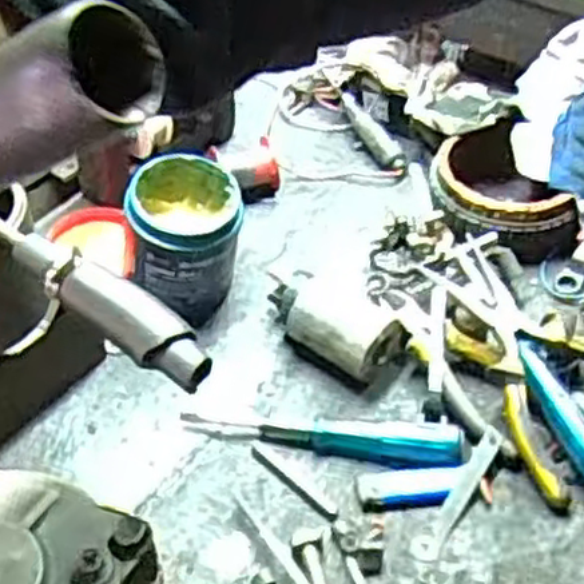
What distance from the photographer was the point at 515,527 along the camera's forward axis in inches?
25.70

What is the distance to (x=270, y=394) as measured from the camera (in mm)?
719

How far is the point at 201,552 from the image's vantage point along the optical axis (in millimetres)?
642

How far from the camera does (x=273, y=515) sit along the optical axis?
0.656 meters

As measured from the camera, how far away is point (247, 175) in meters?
0.849

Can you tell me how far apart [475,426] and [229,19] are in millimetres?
481

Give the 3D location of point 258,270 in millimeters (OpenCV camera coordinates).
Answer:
(-29, -19, 801)

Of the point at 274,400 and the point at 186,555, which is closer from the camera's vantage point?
the point at 186,555

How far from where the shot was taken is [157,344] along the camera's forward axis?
1.485 ft

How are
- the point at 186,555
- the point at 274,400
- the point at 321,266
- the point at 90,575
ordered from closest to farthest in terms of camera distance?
1. the point at 90,575
2. the point at 186,555
3. the point at 274,400
4. the point at 321,266

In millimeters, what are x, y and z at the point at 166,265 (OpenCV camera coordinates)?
(-96, -21, 717)

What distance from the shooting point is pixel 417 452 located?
67.7 centimetres

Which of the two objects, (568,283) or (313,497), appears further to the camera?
(568,283)

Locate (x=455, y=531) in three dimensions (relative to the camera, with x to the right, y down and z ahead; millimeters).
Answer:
(108, 157, 651)

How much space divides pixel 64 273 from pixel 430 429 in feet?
1.025

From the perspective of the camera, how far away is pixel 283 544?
0.637 m

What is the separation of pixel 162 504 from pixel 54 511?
35.9 cm

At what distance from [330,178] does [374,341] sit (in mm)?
220

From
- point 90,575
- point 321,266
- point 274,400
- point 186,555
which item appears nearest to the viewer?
point 90,575

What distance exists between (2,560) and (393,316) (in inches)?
18.60

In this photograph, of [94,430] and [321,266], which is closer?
[94,430]

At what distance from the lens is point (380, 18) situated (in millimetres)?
307

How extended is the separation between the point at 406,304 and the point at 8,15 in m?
0.537
